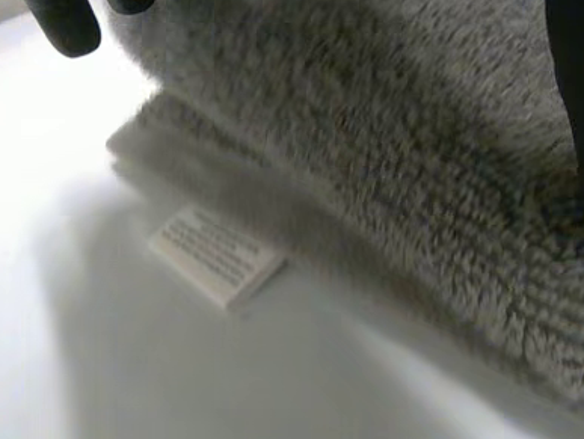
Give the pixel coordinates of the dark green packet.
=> Not in the image.
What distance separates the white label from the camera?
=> 0.363 m.
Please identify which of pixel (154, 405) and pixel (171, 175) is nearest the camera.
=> Pixel (154, 405).
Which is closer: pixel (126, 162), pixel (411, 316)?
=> Pixel (411, 316).
